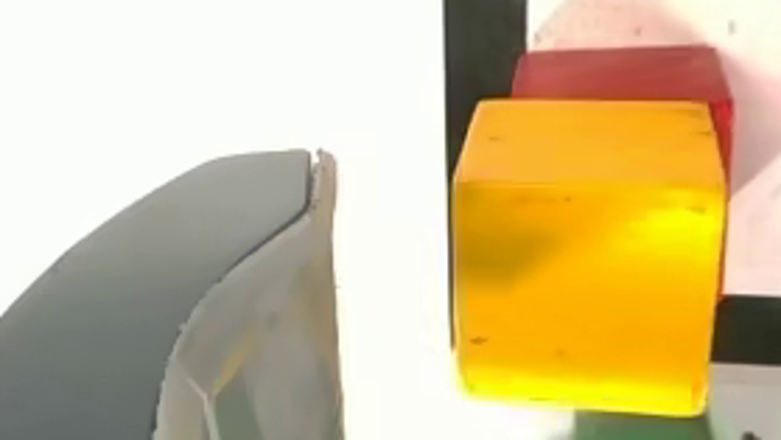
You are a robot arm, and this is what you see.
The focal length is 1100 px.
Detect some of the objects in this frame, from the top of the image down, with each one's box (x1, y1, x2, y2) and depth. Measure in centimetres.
- red cube: [512, 45, 733, 179], 22.0 cm
- yellow cube: [453, 101, 728, 418], 16.7 cm

